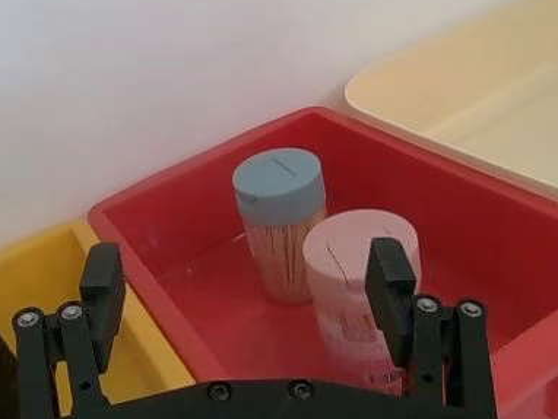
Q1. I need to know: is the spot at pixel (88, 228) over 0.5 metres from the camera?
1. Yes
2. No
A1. 2.

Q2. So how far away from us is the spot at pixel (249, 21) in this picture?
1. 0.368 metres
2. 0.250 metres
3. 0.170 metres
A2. 1.

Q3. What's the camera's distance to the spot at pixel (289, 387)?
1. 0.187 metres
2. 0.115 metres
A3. 2.

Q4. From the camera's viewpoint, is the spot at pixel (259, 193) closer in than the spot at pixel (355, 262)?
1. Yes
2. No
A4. 2.

